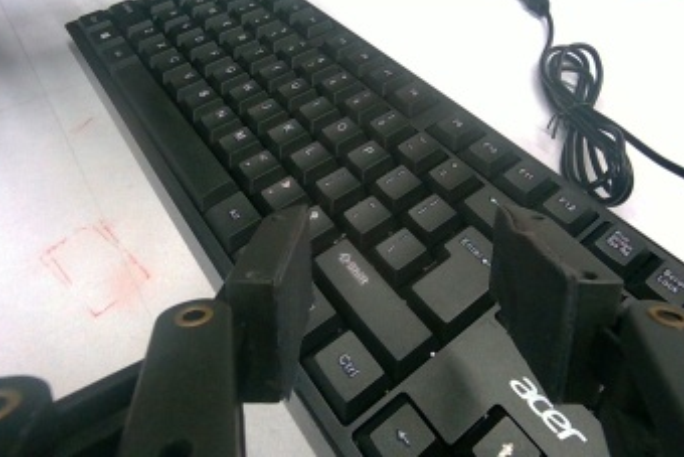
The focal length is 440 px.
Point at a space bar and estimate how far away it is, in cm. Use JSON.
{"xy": [202, 176], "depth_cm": 17.7}
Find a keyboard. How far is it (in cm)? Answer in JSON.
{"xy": [280, 117], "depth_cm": 19.8}
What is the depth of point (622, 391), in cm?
6.7
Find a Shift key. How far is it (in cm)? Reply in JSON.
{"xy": [369, 302], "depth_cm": 14.0}
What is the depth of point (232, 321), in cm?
6.8
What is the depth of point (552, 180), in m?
0.169
